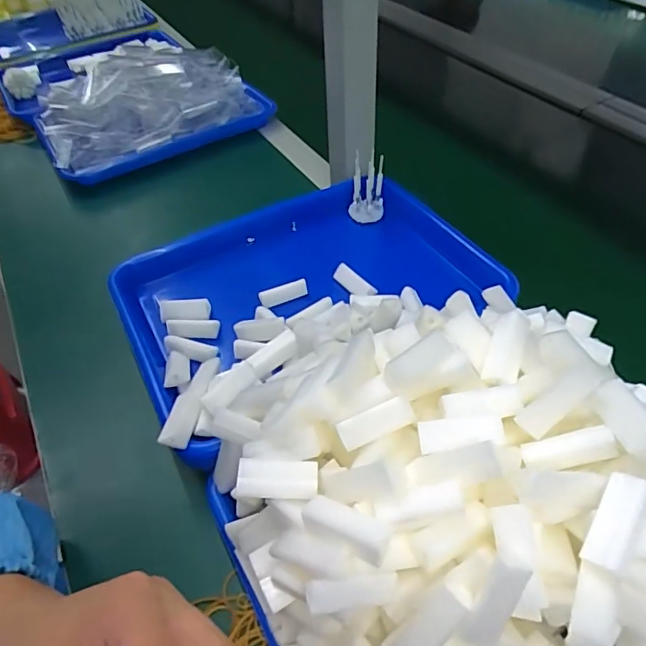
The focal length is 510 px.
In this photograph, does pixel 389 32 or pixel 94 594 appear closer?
pixel 94 594

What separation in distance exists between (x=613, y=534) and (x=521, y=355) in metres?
0.112

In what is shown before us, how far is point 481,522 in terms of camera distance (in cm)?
26.4

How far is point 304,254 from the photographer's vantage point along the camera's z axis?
598 mm

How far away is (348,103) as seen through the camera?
644mm

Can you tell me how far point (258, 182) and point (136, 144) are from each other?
0.185 m

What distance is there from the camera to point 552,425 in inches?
11.07

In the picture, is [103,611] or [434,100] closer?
[103,611]

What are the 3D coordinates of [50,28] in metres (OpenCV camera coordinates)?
(-0.617, -0.665, 1.152)

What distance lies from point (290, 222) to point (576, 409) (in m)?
0.388

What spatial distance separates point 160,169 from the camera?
754 mm

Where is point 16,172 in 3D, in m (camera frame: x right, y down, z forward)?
(-0.494, -0.243, 0.822)

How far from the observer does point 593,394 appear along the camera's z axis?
272mm

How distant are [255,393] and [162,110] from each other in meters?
0.564

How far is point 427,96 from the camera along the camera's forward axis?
1.165 meters

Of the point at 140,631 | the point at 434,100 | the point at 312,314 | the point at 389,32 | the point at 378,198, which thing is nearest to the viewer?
the point at 140,631

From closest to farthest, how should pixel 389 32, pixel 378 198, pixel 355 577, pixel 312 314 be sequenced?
pixel 355 577 → pixel 312 314 → pixel 378 198 → pixel 389 32

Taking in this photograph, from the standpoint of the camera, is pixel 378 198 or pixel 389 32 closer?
pixel 378 198

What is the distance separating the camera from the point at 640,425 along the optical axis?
0.257 metres

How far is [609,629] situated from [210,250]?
0.461 m

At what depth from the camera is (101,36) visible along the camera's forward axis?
1046mm

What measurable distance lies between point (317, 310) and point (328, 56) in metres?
0.318

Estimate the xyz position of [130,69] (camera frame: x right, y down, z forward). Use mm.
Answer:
(-288, -378, 761)
